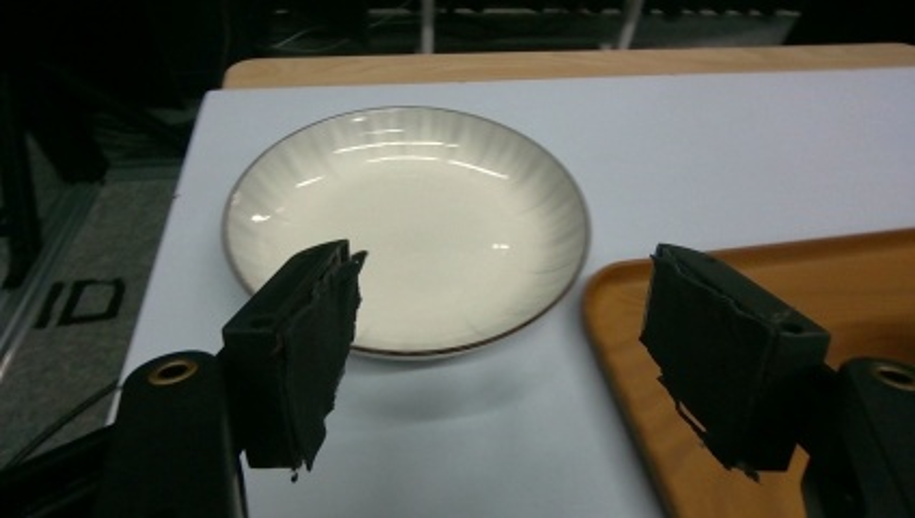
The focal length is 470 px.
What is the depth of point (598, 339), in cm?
21.4
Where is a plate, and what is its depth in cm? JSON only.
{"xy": [415, 180], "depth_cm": 29.2}
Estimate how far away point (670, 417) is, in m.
0.201
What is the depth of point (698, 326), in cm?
8.3
